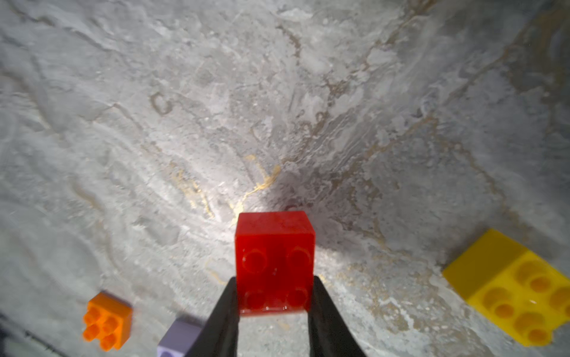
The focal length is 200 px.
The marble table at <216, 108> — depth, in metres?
0.111 m.
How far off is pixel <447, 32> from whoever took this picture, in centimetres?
8.6 cm.
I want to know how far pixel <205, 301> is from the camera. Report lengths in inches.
5.6 in.
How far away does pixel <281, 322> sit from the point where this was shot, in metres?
0.132 m.
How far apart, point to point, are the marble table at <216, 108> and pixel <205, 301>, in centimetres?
12.3 cm.
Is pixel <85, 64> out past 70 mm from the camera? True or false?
True.
